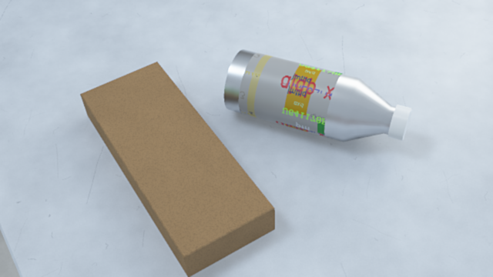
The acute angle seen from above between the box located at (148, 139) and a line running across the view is 58 degrees.
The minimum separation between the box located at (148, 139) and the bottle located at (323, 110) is 3 cm.
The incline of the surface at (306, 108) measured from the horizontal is 62 degrees.
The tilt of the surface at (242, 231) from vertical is 0 degrees.
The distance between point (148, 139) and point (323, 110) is 16 cm.
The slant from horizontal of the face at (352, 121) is 67 degrees.
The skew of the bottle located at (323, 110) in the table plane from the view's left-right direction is 23 degrees.
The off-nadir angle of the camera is 41 degrees.
